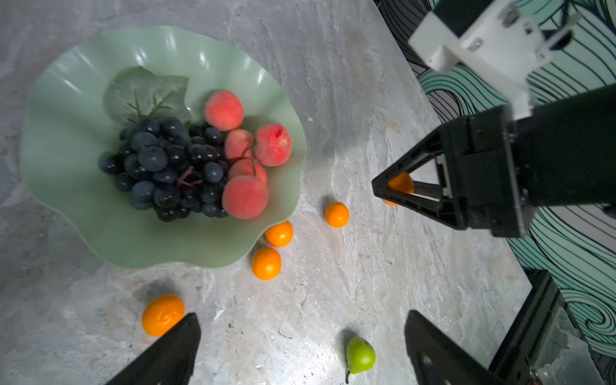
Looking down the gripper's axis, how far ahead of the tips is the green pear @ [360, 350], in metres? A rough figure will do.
about 0.08 m
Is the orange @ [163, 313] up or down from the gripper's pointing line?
down
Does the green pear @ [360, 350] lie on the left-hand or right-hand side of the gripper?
right
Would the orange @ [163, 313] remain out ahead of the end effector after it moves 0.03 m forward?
yes
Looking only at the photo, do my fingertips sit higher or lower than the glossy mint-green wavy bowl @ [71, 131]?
lower
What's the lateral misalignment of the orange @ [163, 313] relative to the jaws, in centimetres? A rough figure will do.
left 12 cm
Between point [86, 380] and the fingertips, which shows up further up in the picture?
the fingertips
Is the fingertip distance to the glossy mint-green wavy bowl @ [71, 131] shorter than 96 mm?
no
